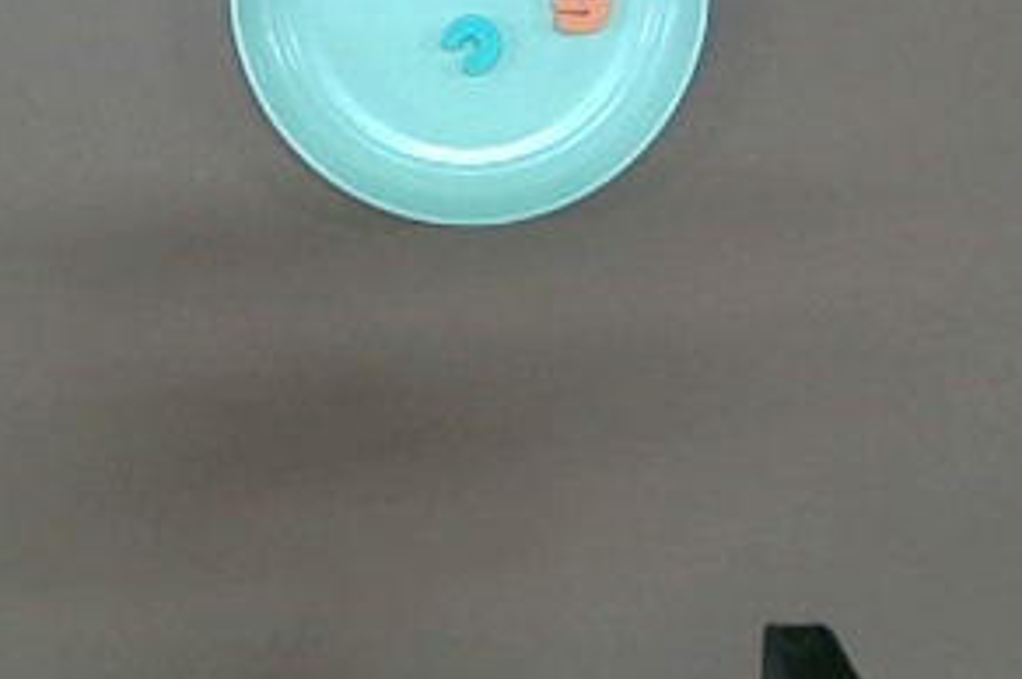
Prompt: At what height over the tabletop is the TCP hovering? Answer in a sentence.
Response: The fingertips are 435 millimetres off the tabletop.

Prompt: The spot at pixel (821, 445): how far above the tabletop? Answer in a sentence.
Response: Relative to the tabletop, the height of the spot at pixel (821, 445) is 0 millimetres.

